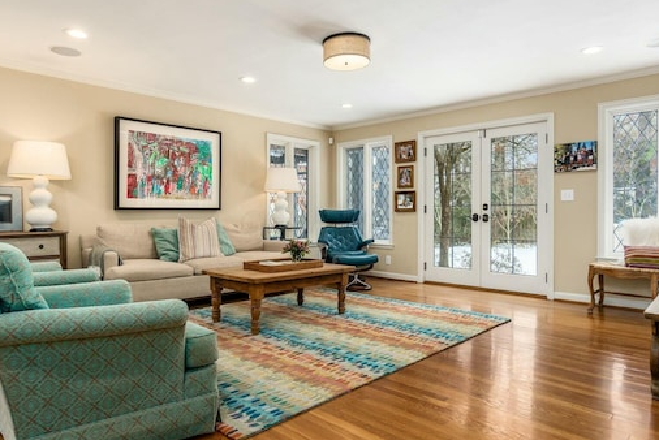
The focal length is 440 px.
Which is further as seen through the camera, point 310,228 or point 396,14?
point 310,228

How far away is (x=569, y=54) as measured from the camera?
3.92 meters

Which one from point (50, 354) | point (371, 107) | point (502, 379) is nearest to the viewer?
point (50, 354)

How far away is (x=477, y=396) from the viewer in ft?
7.72

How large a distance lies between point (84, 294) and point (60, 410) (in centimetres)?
87

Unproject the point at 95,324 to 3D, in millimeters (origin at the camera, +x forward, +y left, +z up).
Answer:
(1582, 857, -384)

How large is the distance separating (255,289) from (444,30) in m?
2.49

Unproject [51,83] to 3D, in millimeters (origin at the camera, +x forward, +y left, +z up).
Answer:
(4249, 2742, 1342)

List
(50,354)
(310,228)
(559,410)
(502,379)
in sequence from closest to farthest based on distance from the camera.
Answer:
(50,354), (559,410), (502,379), (310,228)

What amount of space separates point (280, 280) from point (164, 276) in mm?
1323

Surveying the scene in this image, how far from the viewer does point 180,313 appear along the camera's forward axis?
176 cm

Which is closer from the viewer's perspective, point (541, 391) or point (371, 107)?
point (541, 391)

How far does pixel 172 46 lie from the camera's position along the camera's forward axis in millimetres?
3648

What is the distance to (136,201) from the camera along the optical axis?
190 inches

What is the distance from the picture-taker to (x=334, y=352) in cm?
303

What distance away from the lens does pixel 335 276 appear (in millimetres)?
4102

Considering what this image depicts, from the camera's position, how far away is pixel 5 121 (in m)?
3.98

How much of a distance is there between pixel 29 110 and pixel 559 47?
191 inches

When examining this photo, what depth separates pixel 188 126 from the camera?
5.28 m

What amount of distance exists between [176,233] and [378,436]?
353cm

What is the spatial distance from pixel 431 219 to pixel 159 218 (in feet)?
11.6

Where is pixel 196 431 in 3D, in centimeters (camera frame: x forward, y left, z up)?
(186, 57, -91)

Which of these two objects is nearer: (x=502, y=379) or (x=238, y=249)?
(x=502, y=379)
